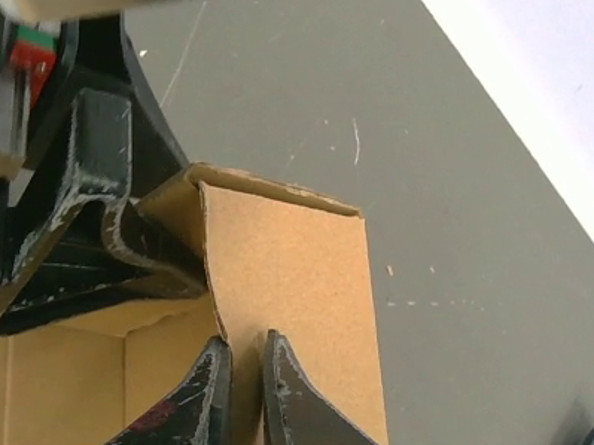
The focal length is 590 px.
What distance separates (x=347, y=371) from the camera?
16.2cm

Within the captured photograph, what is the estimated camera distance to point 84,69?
15.5 cm

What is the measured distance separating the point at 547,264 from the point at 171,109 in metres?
0.418

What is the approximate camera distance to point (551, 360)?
556 millimetres

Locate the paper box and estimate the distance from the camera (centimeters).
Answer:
(286, 264), 15.8 centimeters

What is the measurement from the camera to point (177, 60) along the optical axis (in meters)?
0.383

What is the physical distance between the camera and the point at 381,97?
505mm

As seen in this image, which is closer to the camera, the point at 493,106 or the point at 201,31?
the point at 201,31

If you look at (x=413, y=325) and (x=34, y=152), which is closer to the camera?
(x=34, y=152)

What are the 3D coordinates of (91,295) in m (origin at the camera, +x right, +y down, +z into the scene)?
(-0.068, 0.024, 0.187)

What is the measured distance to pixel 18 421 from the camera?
26.0 cm

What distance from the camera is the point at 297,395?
0.102m

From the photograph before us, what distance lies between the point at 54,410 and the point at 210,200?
7.30 inches

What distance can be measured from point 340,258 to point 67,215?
8.3 centimetres

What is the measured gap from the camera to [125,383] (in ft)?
0.974

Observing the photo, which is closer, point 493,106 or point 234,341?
point 234,341

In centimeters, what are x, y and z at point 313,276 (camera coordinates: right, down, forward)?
(0.4, 1.5, 16.3)

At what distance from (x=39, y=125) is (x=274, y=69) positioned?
1.072 ft
